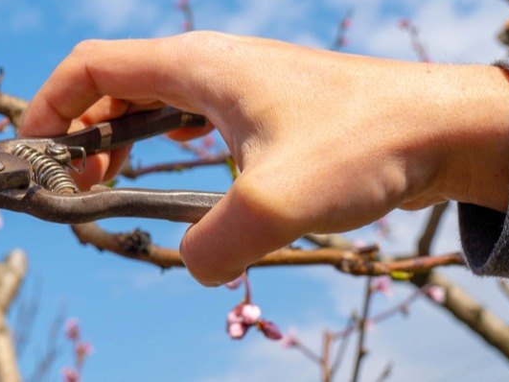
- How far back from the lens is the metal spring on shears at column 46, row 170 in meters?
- about 0.467 meters
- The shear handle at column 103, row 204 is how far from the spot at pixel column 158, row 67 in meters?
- about 0.059 meters
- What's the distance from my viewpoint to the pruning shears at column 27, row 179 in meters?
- about 0.434 meters
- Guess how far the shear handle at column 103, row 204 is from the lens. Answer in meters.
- about 0.427 meters
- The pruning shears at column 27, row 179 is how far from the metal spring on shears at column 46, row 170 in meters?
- about 0.033 meters
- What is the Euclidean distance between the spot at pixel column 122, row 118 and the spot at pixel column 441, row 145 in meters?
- about 0.182 meters
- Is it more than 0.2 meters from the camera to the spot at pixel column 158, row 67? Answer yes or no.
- yes
